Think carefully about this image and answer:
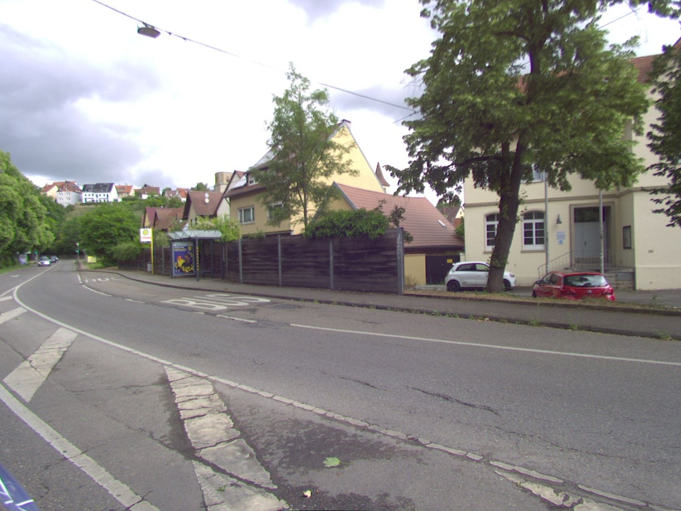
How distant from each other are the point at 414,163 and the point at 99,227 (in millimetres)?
43736

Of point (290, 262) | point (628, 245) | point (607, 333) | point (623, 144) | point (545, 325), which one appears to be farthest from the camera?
point (628, 245)

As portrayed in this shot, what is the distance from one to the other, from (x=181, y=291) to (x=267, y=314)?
948 centimetres

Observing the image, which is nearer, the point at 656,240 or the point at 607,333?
the point at 607,333

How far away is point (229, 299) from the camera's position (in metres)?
14.8

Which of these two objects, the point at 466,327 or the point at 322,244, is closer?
the point at 466,327

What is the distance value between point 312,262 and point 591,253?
54.5 feet

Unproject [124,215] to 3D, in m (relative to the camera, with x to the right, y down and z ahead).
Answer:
(-25.34, -4.56, 49.03)

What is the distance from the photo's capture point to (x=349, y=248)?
48.7 ft

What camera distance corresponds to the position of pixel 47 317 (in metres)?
11.2

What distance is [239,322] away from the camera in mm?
10323

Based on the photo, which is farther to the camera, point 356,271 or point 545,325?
point 356,271

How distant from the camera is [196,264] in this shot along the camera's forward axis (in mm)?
22135

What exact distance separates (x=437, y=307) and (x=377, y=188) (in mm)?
31323

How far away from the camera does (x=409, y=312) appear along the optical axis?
34.8 feet

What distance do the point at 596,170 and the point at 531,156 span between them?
363 centimetres

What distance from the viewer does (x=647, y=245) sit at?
65.5 ft

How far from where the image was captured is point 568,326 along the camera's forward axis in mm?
8180

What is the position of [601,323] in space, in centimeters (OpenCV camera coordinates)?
(483, 122, 803)

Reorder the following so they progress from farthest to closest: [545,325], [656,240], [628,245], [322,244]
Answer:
[628,245], [656,240], [322,244], [545,325]

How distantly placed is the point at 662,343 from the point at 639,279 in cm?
1573

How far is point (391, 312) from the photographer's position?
10.9m

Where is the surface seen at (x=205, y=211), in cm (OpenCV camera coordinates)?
(-1798, -564, 5593)
